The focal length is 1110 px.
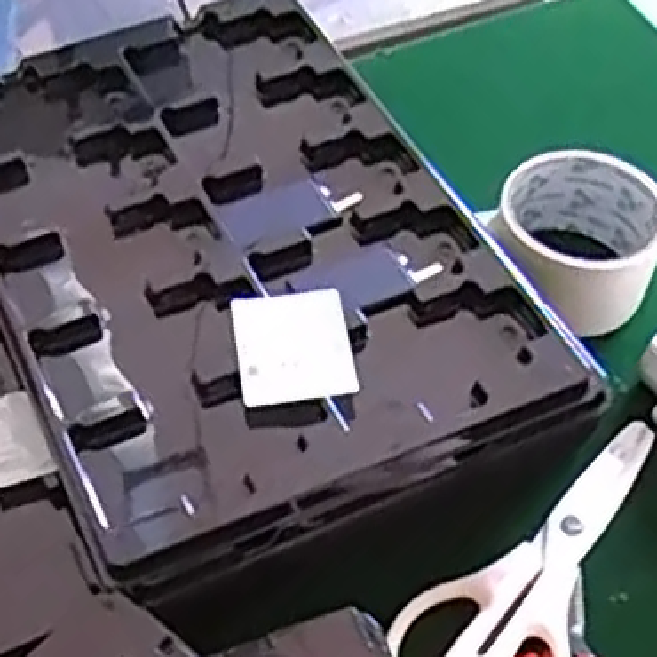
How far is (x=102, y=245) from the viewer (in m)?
0.599

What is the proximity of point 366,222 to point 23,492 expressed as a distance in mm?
216

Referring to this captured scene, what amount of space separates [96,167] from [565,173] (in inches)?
10.22

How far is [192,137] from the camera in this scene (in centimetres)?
61.8

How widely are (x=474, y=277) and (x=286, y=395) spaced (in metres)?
0.111

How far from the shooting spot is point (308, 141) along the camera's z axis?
60.5 centimetres

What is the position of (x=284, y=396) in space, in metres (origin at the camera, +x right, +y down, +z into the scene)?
(-0.019, 0.030, 0.490)

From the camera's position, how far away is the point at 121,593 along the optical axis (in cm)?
43.7

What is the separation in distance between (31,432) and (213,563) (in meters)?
0.121

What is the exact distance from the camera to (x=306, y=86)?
25.14 inches

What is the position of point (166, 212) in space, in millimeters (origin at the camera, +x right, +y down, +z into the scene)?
(-84, -60, 574)

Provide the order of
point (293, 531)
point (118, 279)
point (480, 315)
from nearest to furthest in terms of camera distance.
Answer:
point (293, 531), point (480, 315), point (118, 279)

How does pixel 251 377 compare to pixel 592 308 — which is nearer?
pixel 251 377

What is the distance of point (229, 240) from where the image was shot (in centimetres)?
54.5

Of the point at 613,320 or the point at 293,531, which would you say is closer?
the point at 293,531

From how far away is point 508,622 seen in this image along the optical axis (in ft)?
1.615

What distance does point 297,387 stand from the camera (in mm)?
491

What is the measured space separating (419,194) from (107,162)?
0.171 meters

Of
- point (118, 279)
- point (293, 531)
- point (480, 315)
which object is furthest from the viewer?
point (118, 279)

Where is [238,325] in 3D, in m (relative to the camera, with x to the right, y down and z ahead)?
(-0.041, -0.001, 0.509)

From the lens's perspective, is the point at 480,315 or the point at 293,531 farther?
the point at 480,315

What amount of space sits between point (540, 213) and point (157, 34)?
24.7cm

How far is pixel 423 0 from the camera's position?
102.2cm
